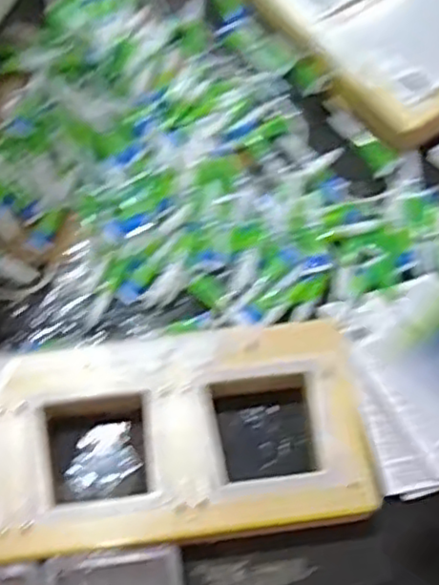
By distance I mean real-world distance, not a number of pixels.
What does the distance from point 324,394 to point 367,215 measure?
0.199 metres

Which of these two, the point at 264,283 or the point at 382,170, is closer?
the point at 264,283

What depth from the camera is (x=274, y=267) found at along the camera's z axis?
63.0cm

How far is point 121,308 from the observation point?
617mm

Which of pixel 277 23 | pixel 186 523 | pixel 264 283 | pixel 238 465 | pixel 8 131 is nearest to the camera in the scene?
pixel 186 523

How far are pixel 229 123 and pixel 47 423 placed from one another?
1.151 feet

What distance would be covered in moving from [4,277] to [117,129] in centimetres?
18.0

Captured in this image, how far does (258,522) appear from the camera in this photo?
19.47 inches

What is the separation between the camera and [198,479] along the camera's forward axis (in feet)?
1.644

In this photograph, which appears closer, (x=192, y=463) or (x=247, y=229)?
(x=192, y=463)

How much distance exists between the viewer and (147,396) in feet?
1.777

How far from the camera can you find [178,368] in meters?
0.549

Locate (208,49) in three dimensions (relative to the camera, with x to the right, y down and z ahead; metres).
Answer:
(-0.012, -0.244, 0.764)

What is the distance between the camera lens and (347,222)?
0.656 metres

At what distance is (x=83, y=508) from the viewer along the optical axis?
490mm

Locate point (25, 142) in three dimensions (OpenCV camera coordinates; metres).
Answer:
(-0.185, -0.137, 0.676)

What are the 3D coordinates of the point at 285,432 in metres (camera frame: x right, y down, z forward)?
(0.058, 0.121, 0.567)

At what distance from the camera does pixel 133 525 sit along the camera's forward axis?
1.600 feet

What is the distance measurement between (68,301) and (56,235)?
65 millimetres

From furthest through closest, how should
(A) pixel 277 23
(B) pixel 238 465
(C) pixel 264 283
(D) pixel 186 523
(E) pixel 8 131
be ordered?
(A) pixel 277 23 > (E) pixel 8 131 > (C) pixel 264 283 > (B) pixel 238 465 > (D) pixel 186 523

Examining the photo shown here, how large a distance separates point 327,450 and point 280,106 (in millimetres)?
370

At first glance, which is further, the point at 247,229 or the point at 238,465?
the point at 247,229

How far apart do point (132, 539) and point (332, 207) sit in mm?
362
